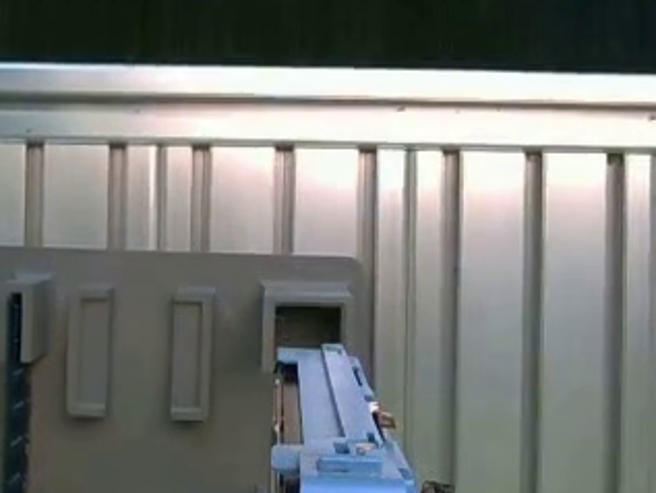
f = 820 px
Which is nearer in depth, the point at (164,59) or the point at (193,359)? point at (193,359)
What's the camera depth reading for the point at (1,415)? Use centimeters. Round it. Just the number. 38
Quick one: depth of the point at (526,264)? Use centimeters. Round it. Just the number. 40
what depth is the point at (303,467) at
Use centimeters. Round it. Just the number. 16
how far between the point at (1,415) and the point at (400,398)
Use centimeters. Round it. Just the number. 19
Need depth of the point at (176,146) from the camera. Use centimeters. Round it. Just the number. 39
Check whether the distance from the camera to the point at (400,398) exceeds 80cm. no
